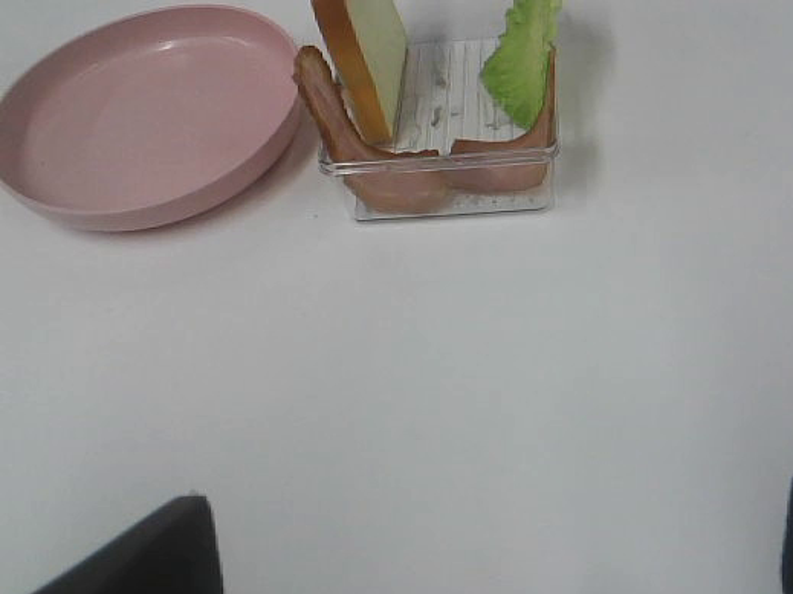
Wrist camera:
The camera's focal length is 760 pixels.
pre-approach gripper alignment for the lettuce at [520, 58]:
2.6 centimetres to the right, 6.5 centimetres up
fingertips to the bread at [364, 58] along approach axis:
34.4 centimetres
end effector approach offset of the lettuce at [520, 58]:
37.1 centimetres
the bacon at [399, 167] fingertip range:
32.2 centimetres
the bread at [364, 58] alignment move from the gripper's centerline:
6.1 centimetres to the left, 6.6 centimetres up
